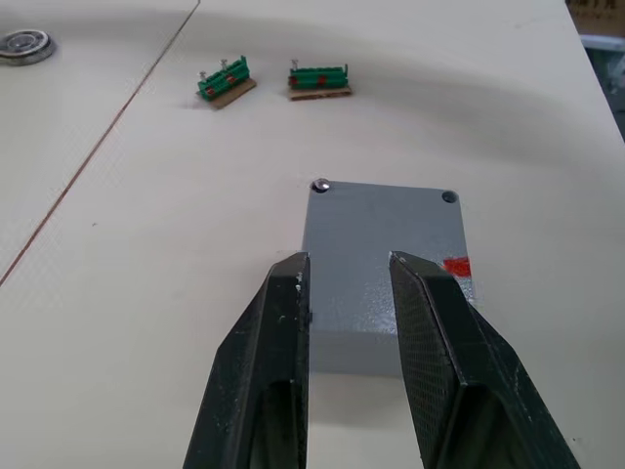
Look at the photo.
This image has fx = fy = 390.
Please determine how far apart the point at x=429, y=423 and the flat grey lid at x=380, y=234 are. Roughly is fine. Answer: 11 centimetres
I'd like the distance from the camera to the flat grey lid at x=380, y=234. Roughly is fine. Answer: 17 centimetres
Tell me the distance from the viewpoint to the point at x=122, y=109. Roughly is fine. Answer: 31 centimetres
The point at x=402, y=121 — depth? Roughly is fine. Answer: 30 centimetres
